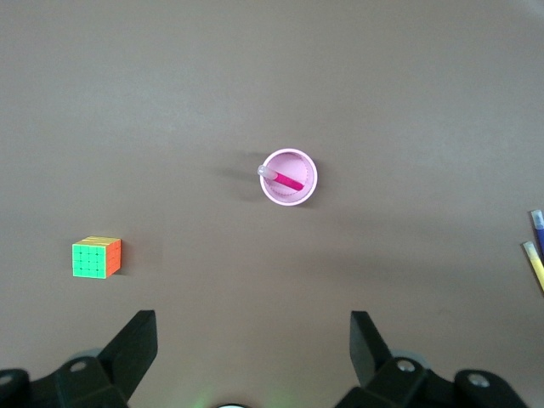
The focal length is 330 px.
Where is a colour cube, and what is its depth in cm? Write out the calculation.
Position in the image: (97, 254)
Edge pixels: (95, 277), (97, 236)
Size in pixels = sqrt((97 - 95)^2 + (277 - 236)^2) = 41 px
Actual size: about 7.6 cm
Depth = focal length * actual size / size in pixels = 330 * 7.6 / 41 = 61.2 cm
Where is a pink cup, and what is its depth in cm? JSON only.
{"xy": [291, 163], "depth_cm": 60.4}
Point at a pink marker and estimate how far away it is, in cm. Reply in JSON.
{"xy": [265, 172], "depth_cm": 50.5}
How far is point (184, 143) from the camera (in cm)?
60.6
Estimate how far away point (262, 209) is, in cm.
62.4
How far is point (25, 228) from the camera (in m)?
0.629
